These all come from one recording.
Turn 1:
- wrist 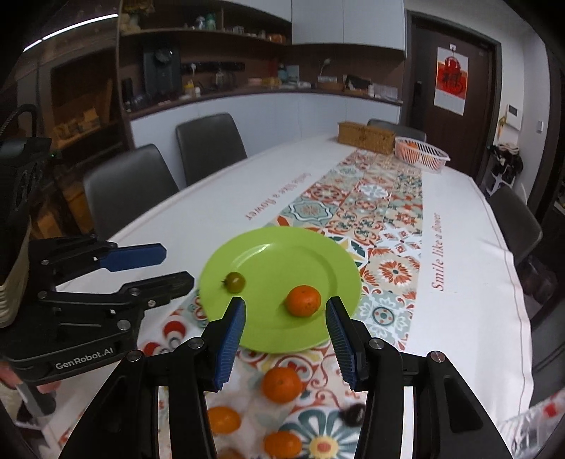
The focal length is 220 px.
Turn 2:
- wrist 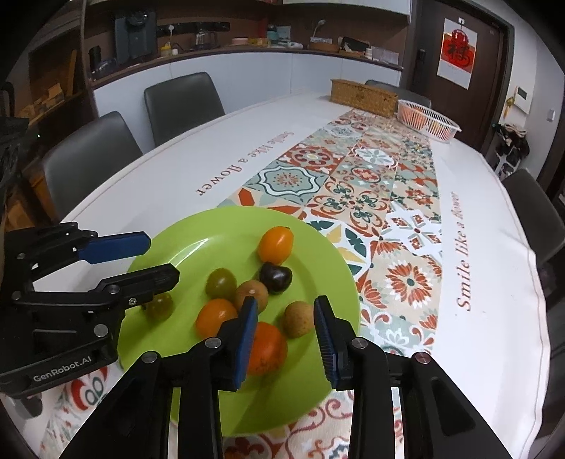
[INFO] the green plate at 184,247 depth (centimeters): 21.0
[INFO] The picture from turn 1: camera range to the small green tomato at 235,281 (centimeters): 27.7
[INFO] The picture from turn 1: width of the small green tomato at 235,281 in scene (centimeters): 2.9
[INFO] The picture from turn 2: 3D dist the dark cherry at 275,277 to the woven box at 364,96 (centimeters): 79.1
